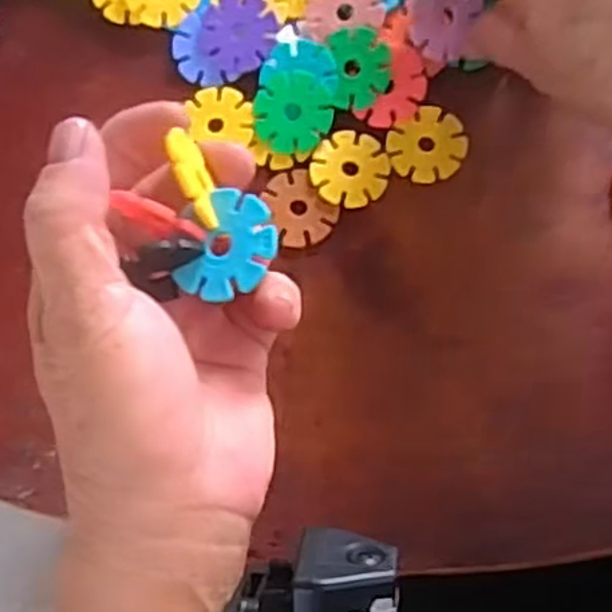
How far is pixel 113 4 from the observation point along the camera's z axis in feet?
1.230

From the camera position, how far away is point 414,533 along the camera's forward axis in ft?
1.027

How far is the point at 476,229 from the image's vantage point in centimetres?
35.2

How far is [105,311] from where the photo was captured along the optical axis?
0.709 feet

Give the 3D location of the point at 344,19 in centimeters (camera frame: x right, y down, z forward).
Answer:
(1.5, -11.2, 37.0)

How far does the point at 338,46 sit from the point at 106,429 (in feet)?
0.710

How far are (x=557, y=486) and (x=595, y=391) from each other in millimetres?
41

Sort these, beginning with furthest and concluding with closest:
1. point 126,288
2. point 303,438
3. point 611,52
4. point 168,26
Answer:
point 168,26 > point 303,438 > point 611,52 > point 126,288

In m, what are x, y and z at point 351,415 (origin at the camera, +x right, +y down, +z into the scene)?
(0.018, 0.045, 0.329)

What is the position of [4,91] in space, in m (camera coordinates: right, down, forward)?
(-0.128, -0.087, 0.370)

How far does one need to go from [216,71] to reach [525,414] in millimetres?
188

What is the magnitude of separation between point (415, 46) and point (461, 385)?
0.136 meters

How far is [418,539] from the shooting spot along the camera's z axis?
31.3 cm

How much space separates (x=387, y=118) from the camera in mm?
364

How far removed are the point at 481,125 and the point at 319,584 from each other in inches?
8.47

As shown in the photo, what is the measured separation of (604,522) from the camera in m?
0.314

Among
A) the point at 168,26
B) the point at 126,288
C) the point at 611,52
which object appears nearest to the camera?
the point at 126,288

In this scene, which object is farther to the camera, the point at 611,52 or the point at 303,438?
the point at 303,438

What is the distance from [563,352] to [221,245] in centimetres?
15.9

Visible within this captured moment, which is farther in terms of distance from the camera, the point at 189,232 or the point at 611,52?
the point at 611,52

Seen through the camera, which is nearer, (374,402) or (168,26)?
(374,402)

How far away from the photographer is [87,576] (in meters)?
0.212

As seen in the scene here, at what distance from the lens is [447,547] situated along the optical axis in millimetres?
312
